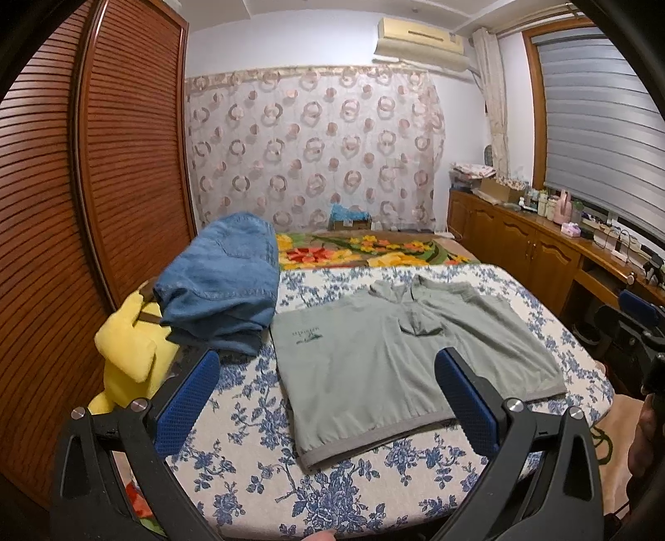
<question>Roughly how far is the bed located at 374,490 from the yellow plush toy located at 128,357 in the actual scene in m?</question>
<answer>0.48</answer>
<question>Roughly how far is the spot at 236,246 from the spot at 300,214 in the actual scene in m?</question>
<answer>1.81</answer>
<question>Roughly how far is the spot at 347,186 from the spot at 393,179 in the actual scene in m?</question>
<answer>0.40</answer>
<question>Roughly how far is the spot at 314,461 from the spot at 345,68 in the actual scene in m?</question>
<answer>2.33</answer>
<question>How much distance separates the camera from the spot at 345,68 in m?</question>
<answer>1.56</answer>
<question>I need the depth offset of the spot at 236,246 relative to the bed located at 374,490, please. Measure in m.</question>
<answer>0.24</answer>
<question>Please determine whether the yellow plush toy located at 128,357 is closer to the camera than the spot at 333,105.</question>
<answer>Yep</answer>
